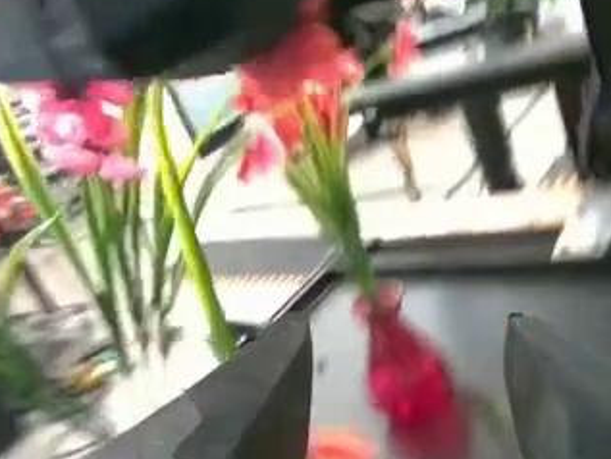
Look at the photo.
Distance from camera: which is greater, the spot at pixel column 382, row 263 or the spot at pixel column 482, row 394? spot at pixel column 382, row 263
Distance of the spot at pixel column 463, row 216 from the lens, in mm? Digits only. 746
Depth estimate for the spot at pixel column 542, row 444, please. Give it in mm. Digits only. 85
